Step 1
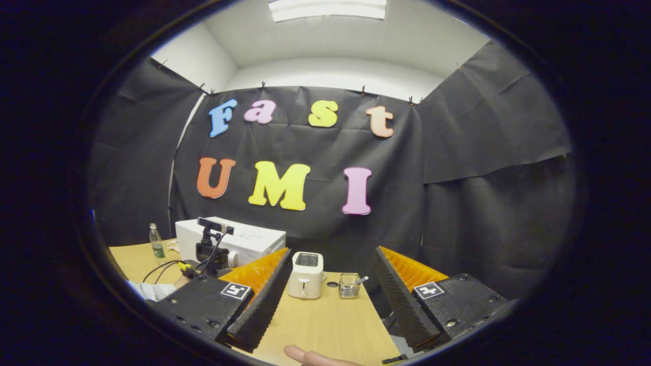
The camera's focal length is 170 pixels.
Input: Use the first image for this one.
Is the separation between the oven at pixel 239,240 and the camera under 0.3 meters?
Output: No.
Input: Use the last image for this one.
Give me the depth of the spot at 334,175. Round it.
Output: About 0.94 meters.
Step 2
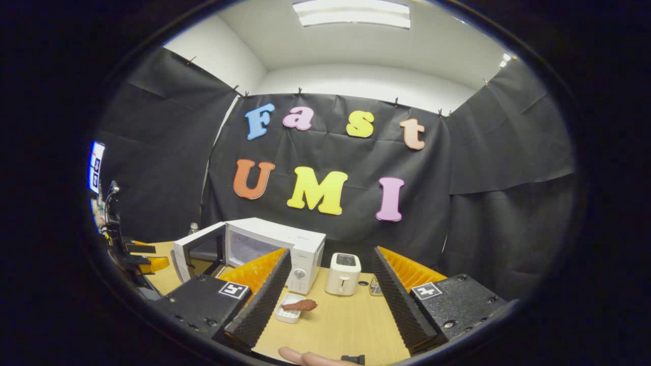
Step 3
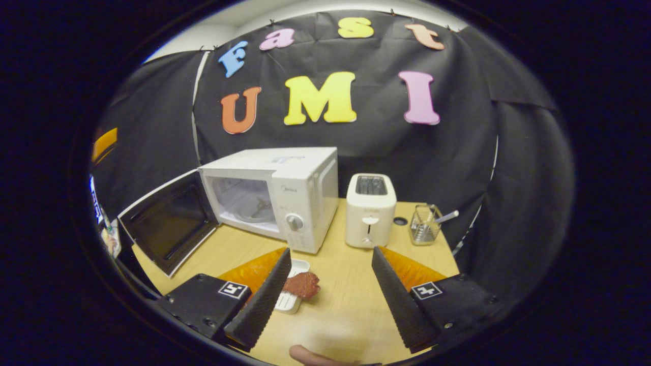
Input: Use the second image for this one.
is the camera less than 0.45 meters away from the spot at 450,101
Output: No.
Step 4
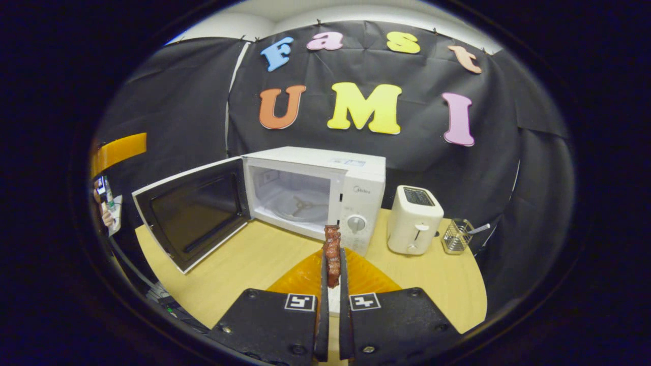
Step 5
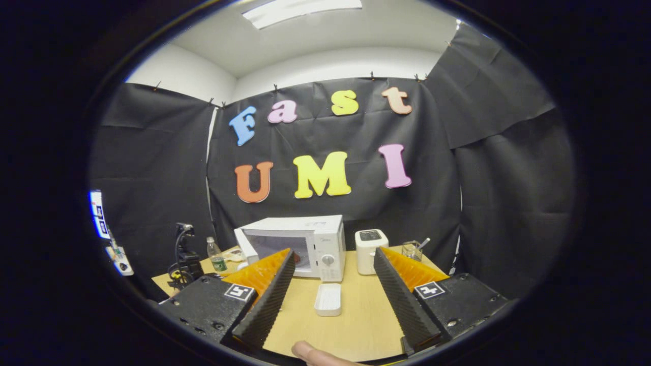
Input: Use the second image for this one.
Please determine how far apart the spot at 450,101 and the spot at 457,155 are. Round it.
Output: About 0.79 meters.
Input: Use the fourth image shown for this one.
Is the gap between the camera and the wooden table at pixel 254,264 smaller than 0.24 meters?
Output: No.
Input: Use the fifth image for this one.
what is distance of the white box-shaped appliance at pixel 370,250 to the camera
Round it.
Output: About 0.54 meters.
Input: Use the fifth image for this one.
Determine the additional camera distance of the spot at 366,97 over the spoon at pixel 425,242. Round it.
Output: About 0.45 meters.
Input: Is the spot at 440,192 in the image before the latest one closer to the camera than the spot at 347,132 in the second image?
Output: Yes.
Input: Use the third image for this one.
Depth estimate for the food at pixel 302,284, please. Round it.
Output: About 0.23 meters.
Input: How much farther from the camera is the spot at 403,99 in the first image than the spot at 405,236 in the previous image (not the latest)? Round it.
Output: 0.65 meters.
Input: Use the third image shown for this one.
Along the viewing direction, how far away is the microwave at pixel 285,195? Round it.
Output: About 0.33 meters.
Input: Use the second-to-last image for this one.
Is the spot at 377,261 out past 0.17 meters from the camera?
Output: Yes.
